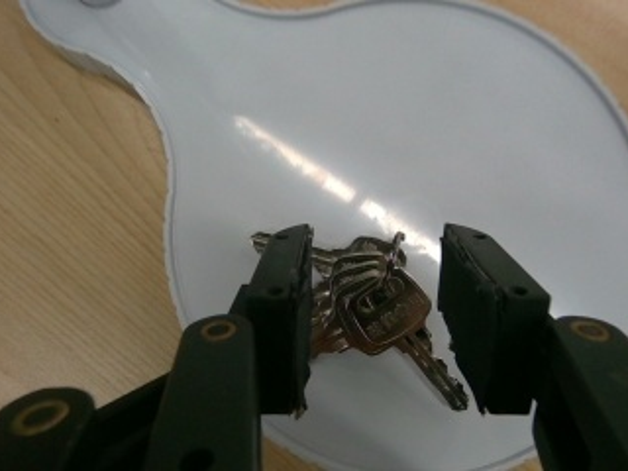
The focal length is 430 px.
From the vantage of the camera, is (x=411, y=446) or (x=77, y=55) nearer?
(x=411, y=446)

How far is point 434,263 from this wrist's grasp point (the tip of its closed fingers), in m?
0.041

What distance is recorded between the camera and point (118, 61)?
0.163 m

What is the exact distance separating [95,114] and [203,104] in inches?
1.74

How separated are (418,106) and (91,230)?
0.129 meters

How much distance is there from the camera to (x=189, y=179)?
15.1 centimetres

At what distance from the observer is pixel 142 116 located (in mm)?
166

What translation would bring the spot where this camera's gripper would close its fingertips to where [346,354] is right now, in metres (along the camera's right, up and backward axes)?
(-0.005, -0.033, -0.028)

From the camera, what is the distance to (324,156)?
5.95 inches

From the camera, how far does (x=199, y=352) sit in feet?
0.216

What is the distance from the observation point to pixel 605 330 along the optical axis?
66 millimetres

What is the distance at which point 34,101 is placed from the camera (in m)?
0.169

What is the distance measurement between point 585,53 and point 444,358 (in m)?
0.129

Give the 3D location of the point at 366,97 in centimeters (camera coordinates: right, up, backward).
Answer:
(1.9, 5.1, -15.5)

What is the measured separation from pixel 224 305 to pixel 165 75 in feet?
0.286

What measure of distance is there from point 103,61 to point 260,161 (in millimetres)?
72

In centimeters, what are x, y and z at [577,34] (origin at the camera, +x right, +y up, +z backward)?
(10.3, 7.9, -15.9)

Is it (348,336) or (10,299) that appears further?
(10,299)

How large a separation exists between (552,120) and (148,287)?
0.521 feet

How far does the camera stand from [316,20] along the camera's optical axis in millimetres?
163

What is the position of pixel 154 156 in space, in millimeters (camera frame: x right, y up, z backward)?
(-60, 30, -164)

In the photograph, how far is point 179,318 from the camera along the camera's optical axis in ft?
0.473

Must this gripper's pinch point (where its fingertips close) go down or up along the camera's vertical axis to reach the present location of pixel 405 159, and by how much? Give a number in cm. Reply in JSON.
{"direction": "up", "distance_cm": 3.3}

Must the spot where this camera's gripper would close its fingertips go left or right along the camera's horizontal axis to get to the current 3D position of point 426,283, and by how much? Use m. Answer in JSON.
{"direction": "right", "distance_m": 0.022}

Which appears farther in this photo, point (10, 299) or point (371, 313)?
point (10, 299)
